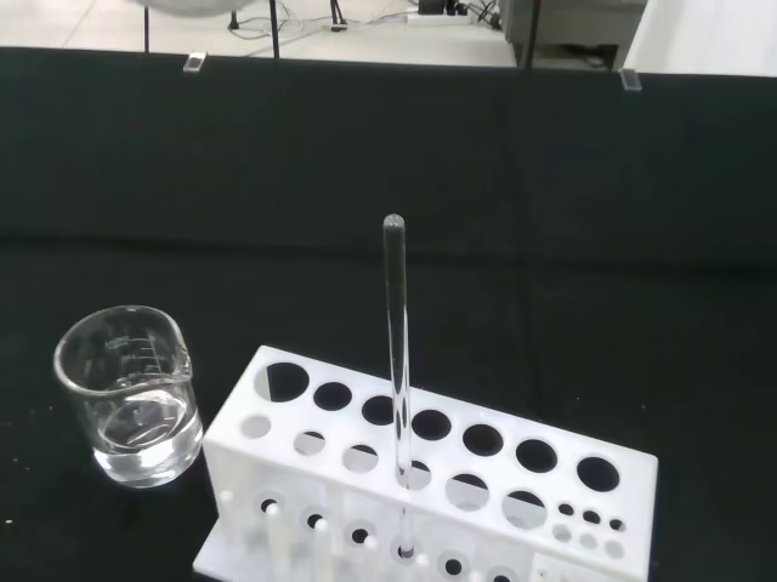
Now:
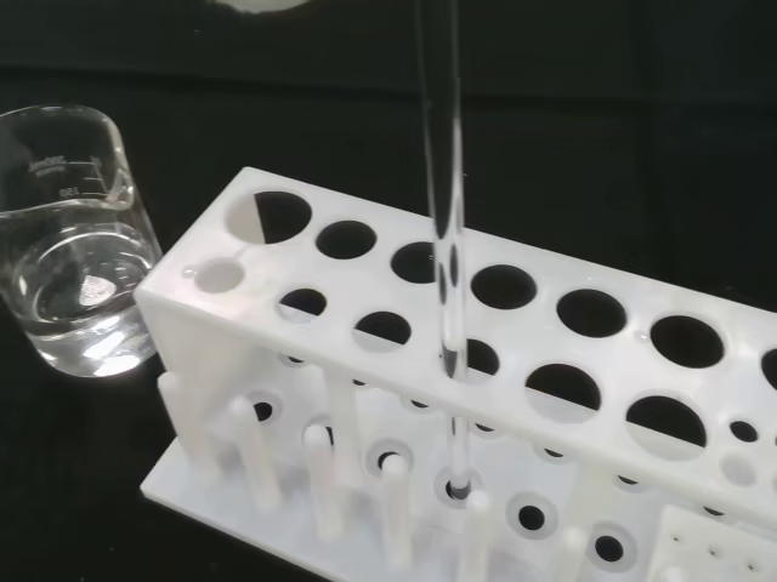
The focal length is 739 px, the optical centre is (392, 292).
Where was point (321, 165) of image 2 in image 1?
[293, 313]
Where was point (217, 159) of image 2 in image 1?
[215, 310]
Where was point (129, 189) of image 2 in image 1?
[188, 365]
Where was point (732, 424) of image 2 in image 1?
[560, 506]
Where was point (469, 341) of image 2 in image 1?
[412, 462]
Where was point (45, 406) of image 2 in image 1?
[115, 511]
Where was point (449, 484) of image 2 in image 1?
[400, 548]
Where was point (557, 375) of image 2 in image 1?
hidden
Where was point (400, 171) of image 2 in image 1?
[351, 316]
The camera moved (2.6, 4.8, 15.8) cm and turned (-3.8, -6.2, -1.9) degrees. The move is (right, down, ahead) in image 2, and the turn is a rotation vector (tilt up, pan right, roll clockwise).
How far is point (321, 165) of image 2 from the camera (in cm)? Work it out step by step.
Same point in image 1: (293, 313)
Lens distortion: small
Without the rotation = (293, 313) rotated by (3.8, 6.2, 1.9) degrees = (374, 262)
Parallax in y = 262 - 165 = 97 px
Pixels from centre = 262 - 292 = -30 px
Depth = (focal length * move down - pixels from centre * move ahead) / parallax = (739 * 4.8 - (-30) * 15.8) / 97 = (3547.2 - (-474)) / 97 = 4021.2 / 97 = 41.5 cm
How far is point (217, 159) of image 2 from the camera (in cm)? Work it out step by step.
Same point in image 1: (215, 310)
Lens distortion: small
Without the rotation = (215, 310) rotated by (3.8, 6.2, 1.9) degrees = (298, 257)
Parallax in y = 257 - 159 = 98 px
Pixels from centre = 257 - 292 = -35 px
Depth = (focal length * move down - pixels from centre * move ahead) / parallax = (739 * 4.8 - (-35) * 15.8) / 98 = (3547.2 - (-553)) / 98 = 4100.2 / 98 = 41.8 cm
